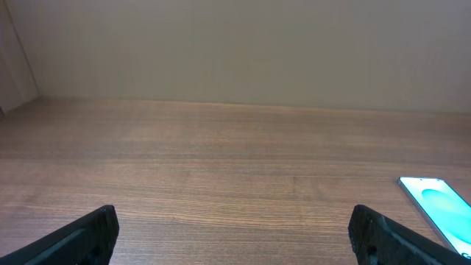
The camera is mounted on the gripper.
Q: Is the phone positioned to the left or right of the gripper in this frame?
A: right
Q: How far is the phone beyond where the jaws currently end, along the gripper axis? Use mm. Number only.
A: 174
